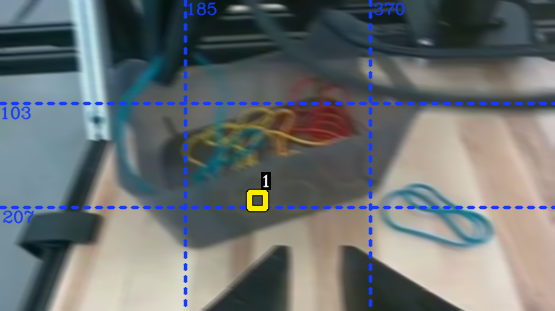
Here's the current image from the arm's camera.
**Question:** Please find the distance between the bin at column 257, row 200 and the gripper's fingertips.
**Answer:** 13.7 centimetres.

